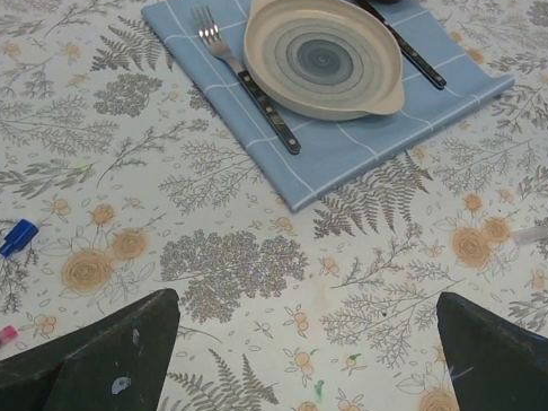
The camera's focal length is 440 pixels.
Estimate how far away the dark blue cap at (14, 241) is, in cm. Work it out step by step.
True size ≈ 3.4 cm
Endpoints: (1, 254), (33, 223)
Size in pixels = √((33 − 1)² + (254 − 223)²) = 45 px
Distance = focal length × true size / size in pixels = 440 × 3.4 / 45 = 33.2 cm
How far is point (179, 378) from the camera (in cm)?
35.1
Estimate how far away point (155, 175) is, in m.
0.42
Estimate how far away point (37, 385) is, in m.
0.07
